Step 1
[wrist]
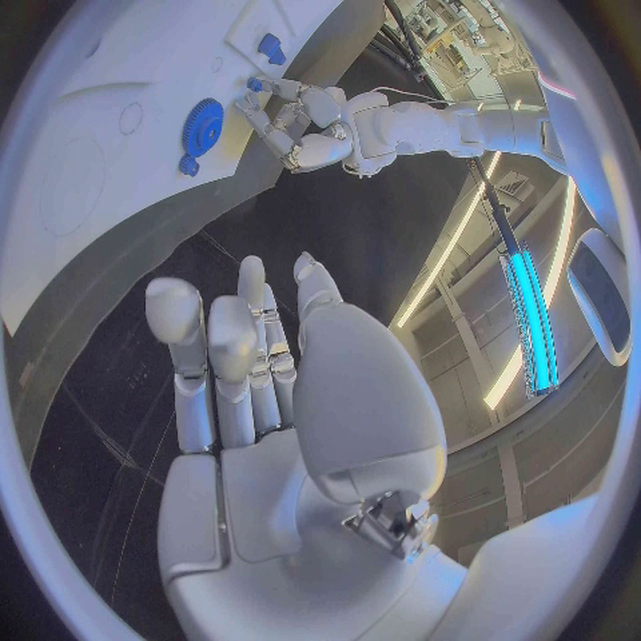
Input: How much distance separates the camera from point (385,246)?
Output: About 96.9 centimeters.
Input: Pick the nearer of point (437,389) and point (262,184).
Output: Point (262,184).
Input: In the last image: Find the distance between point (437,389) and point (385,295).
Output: About 179.0 centimeters.
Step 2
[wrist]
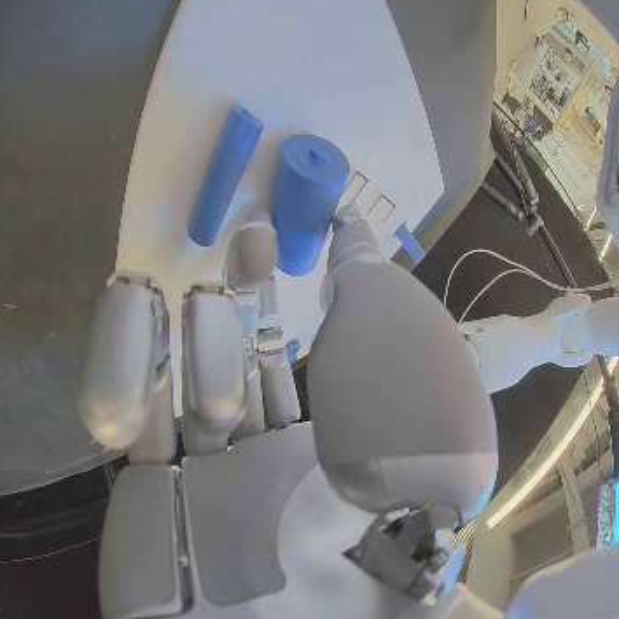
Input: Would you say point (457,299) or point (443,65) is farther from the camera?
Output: Point (457,299).
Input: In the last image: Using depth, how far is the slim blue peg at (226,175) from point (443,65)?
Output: About 17.9 centimeters.
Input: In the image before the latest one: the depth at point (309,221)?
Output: About 87.0 centimeters.
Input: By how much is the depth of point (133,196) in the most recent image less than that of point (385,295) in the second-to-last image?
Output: 103.0 centimeters.
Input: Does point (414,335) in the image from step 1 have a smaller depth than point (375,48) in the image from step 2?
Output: No.
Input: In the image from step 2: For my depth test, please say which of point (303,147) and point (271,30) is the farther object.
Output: Point (303,147).
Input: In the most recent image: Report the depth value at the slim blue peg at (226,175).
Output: About 7.9 centimeters.
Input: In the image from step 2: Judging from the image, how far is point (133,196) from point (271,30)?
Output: About 7.5 centimeters.
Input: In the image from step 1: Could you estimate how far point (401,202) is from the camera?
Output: About 86.7 centimeters.
